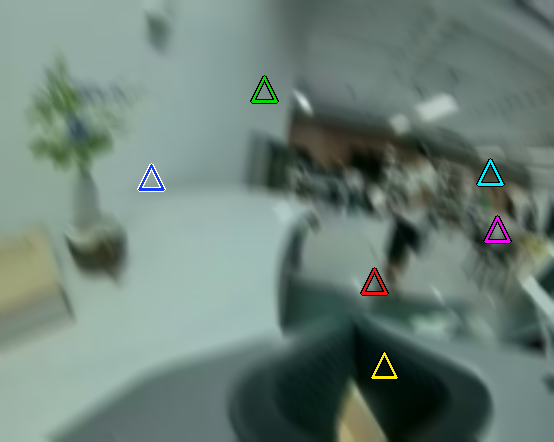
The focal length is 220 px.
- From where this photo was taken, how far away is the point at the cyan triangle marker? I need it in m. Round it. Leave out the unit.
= 3.1
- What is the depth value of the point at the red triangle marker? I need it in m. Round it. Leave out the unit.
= 2.1
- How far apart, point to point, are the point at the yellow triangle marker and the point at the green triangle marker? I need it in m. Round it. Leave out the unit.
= 1.7
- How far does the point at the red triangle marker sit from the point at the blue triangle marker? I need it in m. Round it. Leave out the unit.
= 2.2
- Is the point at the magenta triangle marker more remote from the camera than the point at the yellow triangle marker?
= Yep
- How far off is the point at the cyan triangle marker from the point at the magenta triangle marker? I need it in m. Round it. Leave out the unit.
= 1.8
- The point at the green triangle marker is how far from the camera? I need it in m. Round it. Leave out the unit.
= 1.5
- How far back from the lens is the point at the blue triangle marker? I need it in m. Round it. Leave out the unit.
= 0.8
